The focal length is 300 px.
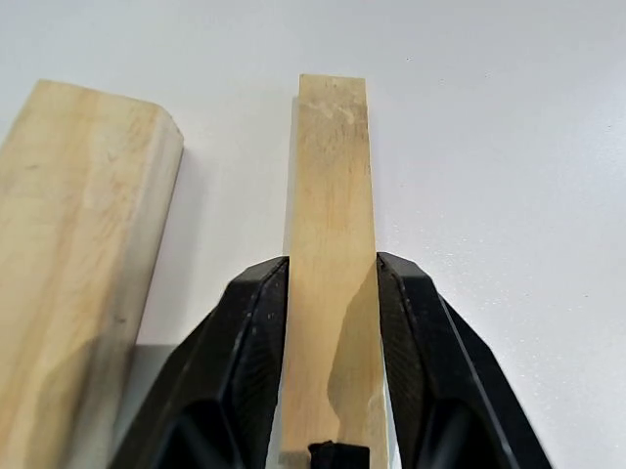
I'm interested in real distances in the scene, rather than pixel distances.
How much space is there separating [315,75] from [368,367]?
12.0 centimetres

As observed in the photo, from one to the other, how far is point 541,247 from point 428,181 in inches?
2.08

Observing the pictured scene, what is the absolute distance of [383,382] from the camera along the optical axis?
0.08 meters

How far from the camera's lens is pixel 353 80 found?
0.423ft

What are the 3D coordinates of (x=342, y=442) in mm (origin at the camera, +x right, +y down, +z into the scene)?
(5, 50, 77)

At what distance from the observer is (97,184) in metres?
0.09

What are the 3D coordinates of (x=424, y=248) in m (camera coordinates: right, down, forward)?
(0.039, 0.000, 0.116)

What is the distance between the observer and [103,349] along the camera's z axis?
7.9cm

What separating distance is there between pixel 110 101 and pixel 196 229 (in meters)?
0.05

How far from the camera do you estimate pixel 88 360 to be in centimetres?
7.8

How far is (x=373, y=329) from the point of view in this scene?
89 mm

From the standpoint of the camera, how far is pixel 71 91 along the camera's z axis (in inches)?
3.99

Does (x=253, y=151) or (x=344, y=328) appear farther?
(x=253, y=151)

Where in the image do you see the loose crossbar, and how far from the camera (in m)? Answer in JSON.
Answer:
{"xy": [330, 186], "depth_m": 0.107}

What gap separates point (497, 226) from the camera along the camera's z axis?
12.3 centimetres

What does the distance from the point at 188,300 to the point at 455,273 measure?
0.10 m
